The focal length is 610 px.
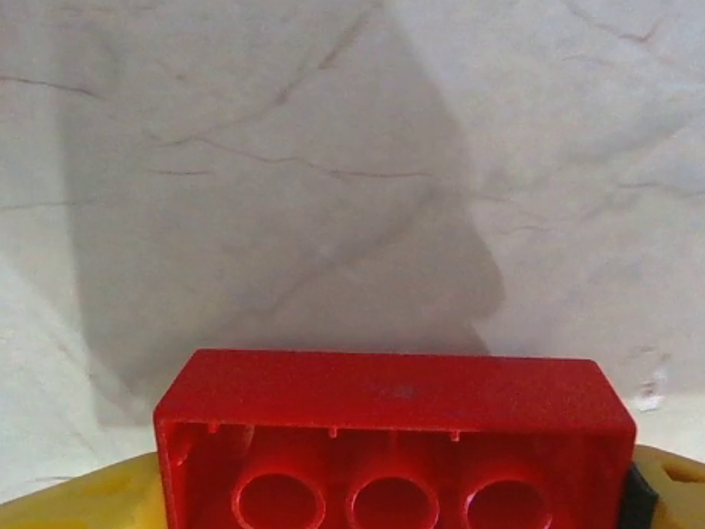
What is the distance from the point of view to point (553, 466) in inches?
3.29

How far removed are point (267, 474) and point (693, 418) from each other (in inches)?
3.04

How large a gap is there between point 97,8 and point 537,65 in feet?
0.216

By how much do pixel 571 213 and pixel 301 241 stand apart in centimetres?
4.4

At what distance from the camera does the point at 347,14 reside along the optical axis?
89 mm

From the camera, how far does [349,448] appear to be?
0.086 m

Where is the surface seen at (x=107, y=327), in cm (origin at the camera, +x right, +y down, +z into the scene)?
(-4.1, 1.1, 10.4)

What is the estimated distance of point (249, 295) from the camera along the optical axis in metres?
0.102

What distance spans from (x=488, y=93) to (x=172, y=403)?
0.211 feet

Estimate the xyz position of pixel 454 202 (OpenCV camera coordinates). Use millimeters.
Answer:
(16, -10, 97)

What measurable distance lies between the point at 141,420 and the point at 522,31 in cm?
9.1

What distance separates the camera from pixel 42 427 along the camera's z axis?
109 millimetres

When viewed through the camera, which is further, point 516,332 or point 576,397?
point 516,332

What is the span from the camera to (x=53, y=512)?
0.074 metres

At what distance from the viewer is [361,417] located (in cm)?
7.9

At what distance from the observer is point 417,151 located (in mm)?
95

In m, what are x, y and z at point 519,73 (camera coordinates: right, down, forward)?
(0.026, -0.029, 0.091)

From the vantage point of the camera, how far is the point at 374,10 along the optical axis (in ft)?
0.291

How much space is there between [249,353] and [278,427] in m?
0.015

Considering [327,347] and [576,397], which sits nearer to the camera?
[576,397]
